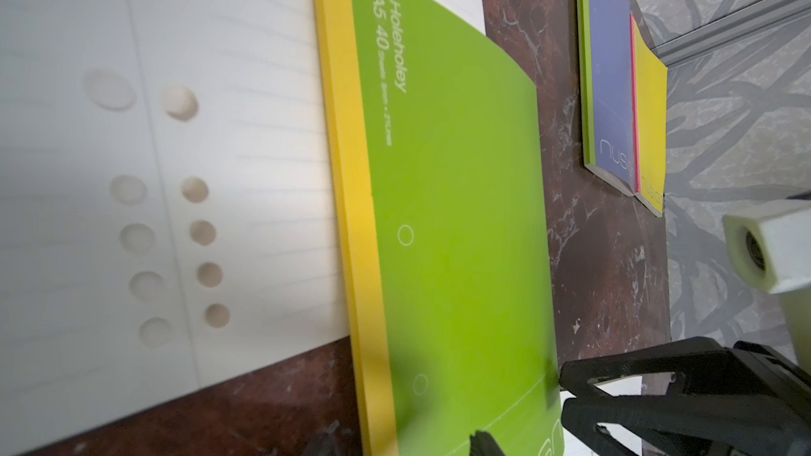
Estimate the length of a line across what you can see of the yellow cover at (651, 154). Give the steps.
Physical size ≈ 21.1 cm
Opposite edges: (649, 49), (653, 212)
Apparent size = √((653 - 649)² + (212 - 49)²) = 163 px
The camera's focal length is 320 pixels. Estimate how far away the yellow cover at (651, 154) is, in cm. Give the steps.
Depth = focal length × physical size / apparent size = 320 × 21.1 / 163 = 41.4 cm
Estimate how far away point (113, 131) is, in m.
0.07
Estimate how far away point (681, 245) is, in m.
0.57
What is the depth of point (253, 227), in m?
0.08
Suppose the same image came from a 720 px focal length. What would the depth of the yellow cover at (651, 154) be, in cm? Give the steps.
Depth = focal length × physical size / apparent size = 720 × 21.1 / 163 = 93.2 cm
